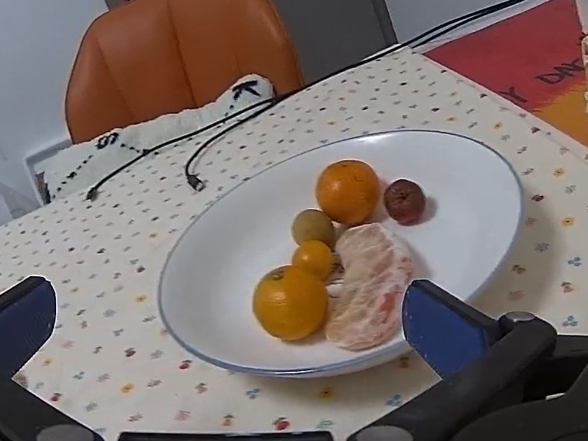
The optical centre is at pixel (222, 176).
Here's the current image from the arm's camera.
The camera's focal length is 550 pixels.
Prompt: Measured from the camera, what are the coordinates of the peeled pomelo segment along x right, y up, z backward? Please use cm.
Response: (7.7, -5.6, -26.8)

